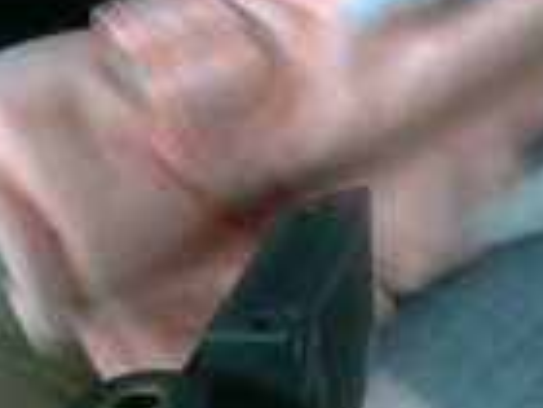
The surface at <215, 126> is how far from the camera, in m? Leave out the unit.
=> 0.185
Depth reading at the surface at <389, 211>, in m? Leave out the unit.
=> 0.193
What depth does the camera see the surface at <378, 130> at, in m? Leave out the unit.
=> 0.185
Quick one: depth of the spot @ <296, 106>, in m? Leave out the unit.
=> 0.186
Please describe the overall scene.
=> A crumpled, pinkish, cloth-like material fills much of the view, with a dark, angular gripper part in front of it at the bottom. A blue-grey textured surface is visible at the lower right, and the upper left corner is very dark.
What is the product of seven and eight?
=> Fifty-six.
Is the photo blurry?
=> Yes, the photo is noticeably blurry.
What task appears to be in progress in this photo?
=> Possibly handling or folding fabric.
